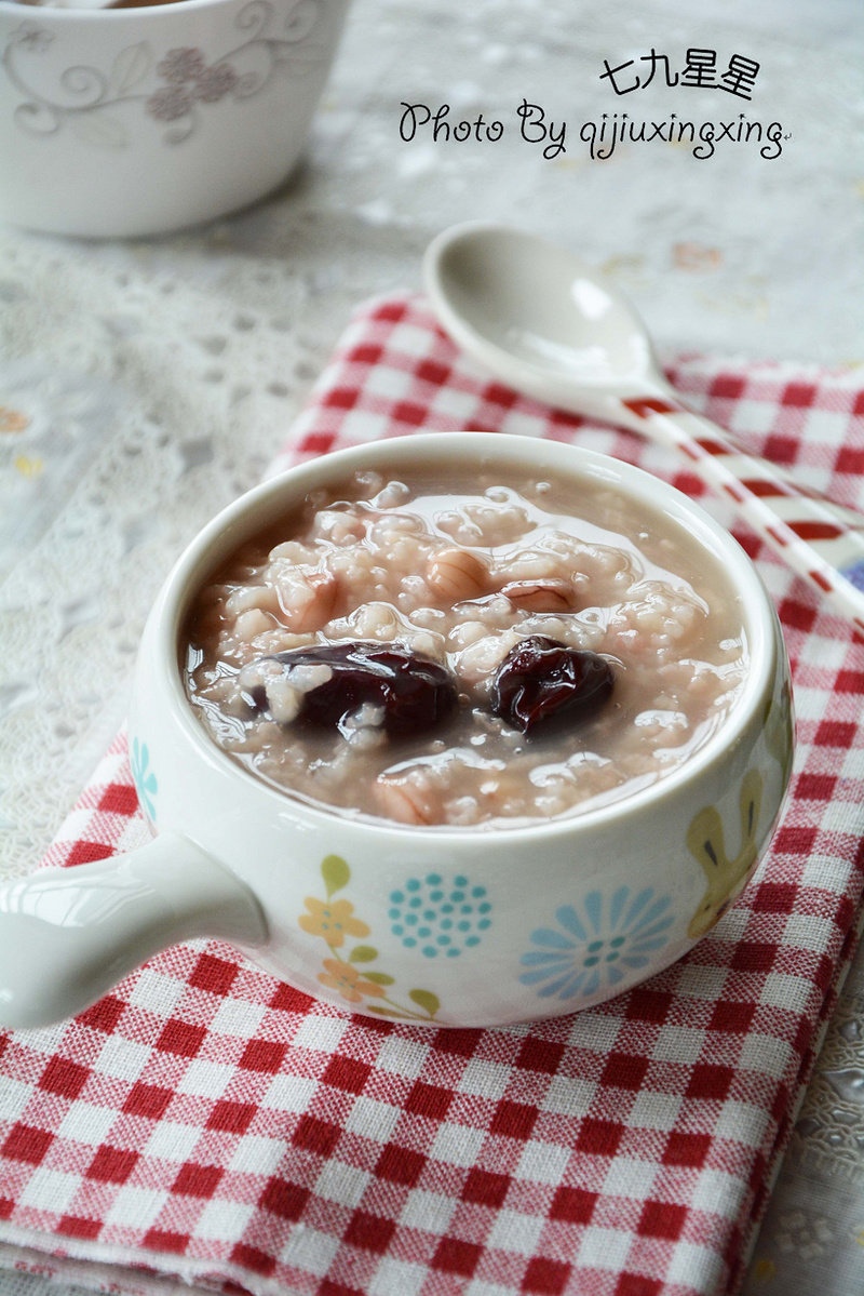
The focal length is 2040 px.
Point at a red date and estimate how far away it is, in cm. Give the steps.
Pixel: (372, 683)
Edge pixels: (258, 689), (455, 696)
Size in the image = sqrt((455 - 258)**2 + (696 - 689)**2) = 197 px
Physical size ~ 3.2 cm
Distance = focal length * physical size / size in the image = 2040 * 3.2 / 197 = 33.1 cm
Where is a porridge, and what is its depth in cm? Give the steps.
Pixel: (463, 646)
Edge pixels: (188, 655), (744, 639)
Size in the image = sqrt((744 - 188)**2 + (655 - 639)**2) = 556 px
Physical size ~ 9.4 cm
Distance = focal length * physical size / size in the image = 2040 * 9.4 / 556 = 34.5 cm
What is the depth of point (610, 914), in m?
0.318
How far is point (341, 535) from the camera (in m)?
0.368
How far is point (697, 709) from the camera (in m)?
0.336
